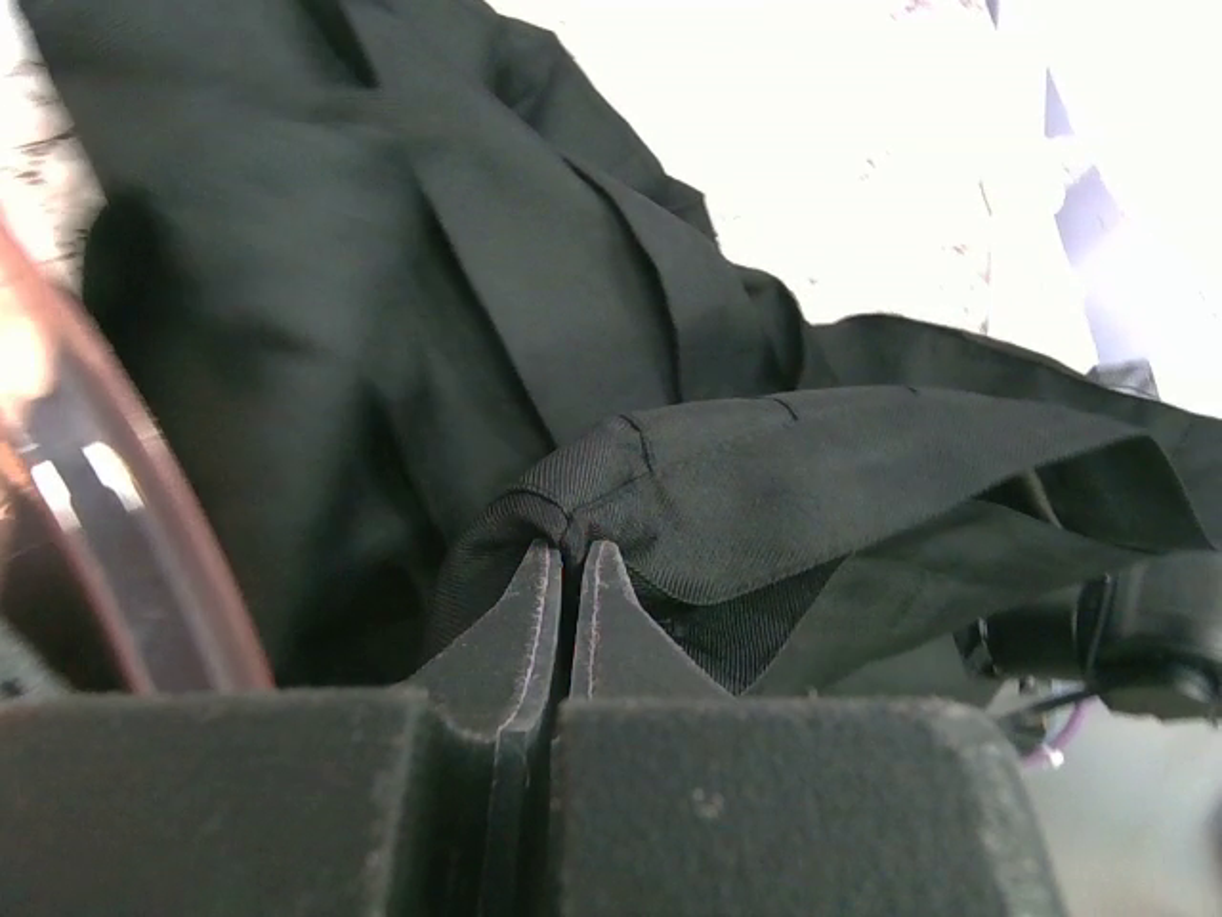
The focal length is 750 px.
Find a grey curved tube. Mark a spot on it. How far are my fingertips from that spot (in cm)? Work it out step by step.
Where the fingertips would meet: at (584, 562), depth ≈ 14.9 cm
Grey curved tube: at (83, 447), depth ≈ 13.2 cm
Forward = object depth − fingertip depth = 13.2 − 14.9 = -1.7 cm
Right of the fingertips ≈ -8.9 cm
Down from the fingertips ≈ -2.2 cm
Total distance = √(forward² + right² + down²) = √((-1.7)² + (-8.9)² + (-2.2)²) = 9.3 cm
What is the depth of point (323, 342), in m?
0.21
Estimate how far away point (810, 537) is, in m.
0.16
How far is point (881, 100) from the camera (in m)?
0.45
